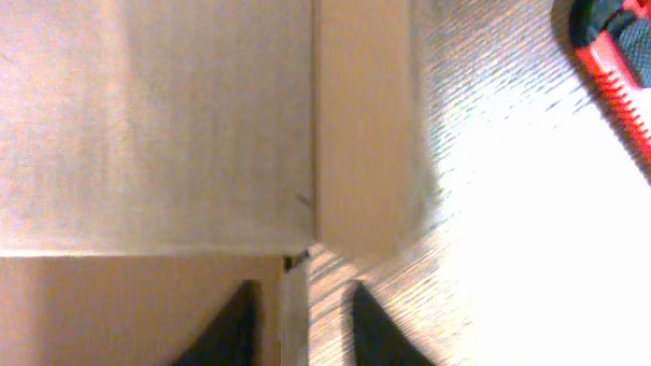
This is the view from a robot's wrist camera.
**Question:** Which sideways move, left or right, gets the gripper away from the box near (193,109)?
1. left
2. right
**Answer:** 2. right

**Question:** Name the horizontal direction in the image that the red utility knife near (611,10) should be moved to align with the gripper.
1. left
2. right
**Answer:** 1. left

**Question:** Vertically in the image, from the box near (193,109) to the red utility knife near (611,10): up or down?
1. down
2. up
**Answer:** 2. up

